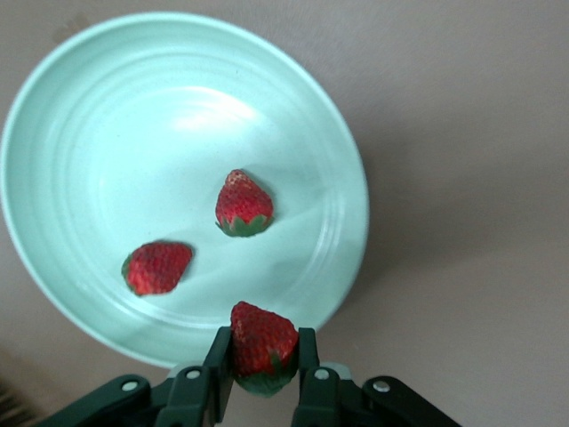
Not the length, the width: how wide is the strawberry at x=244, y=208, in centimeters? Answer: Just about 3.1 centimeters.
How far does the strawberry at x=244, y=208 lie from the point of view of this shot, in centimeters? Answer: Roughly 17.4 centimeters from the viewpoint.
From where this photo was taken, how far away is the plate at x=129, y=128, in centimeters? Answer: About 19.2 centimeters from the camera.
